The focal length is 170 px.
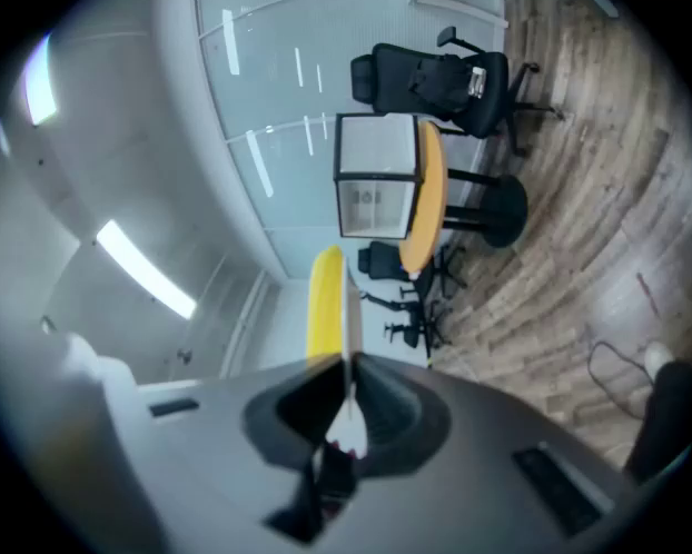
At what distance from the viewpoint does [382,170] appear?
733 mm

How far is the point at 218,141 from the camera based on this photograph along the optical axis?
1.12 metres

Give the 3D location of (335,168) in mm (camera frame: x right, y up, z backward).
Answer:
(-55, 553, -762)

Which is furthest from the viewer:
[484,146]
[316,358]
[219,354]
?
[219,354]

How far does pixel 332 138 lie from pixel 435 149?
0.96 meters

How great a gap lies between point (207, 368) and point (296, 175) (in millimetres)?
2876

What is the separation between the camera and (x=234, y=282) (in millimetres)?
2737

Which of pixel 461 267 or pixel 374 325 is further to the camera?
pixel 374 325

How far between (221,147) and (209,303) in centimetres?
216.2

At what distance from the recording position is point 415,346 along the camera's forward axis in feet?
6.48

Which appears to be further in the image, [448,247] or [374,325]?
[374,325]

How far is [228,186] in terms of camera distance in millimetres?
1518

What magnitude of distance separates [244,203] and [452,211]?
2.06 metres

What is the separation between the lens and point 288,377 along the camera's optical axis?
0.07 metres

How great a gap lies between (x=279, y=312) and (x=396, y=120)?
278.6 centimetres

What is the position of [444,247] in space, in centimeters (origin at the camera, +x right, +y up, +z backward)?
(116.8, 34.8, -179.8)

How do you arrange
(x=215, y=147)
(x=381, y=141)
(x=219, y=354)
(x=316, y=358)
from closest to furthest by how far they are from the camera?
(x=316, y=358), (x=381, y=141), (x=215, y=147), (x=219, y=354)

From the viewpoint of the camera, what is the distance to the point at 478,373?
107.9 cm

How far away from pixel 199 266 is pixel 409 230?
2.87 metres

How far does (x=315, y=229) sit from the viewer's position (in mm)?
1938

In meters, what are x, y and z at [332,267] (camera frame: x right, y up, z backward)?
(-0.012, 0.008, -0.147)

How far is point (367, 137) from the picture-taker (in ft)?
2.33

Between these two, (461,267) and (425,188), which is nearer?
(425,188)
